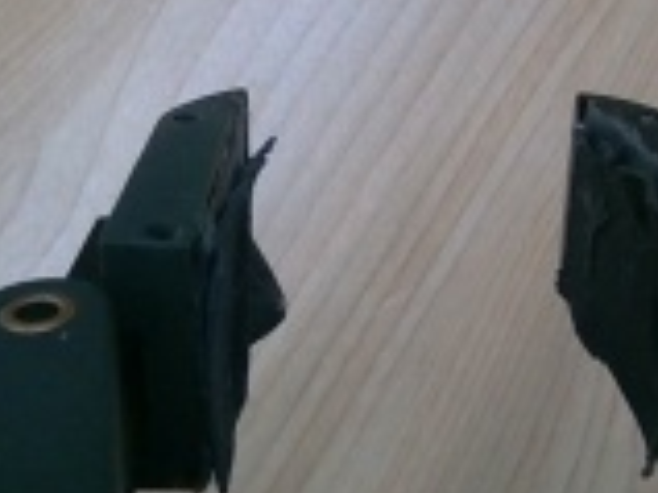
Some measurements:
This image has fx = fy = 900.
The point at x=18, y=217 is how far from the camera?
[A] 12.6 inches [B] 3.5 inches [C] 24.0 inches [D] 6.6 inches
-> D
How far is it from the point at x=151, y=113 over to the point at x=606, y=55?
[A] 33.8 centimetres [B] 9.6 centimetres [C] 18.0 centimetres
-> B
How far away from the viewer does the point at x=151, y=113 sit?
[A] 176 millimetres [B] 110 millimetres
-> A
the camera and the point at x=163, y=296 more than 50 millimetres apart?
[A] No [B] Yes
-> B
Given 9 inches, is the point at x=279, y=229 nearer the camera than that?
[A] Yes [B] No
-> A
